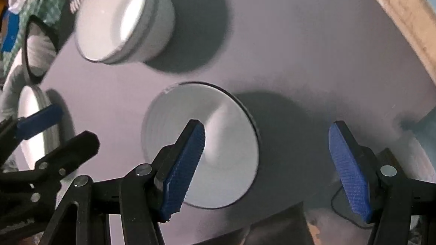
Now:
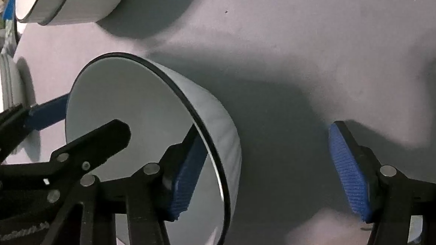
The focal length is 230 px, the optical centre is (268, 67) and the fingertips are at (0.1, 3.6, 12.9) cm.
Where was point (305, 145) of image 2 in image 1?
[302, 139]
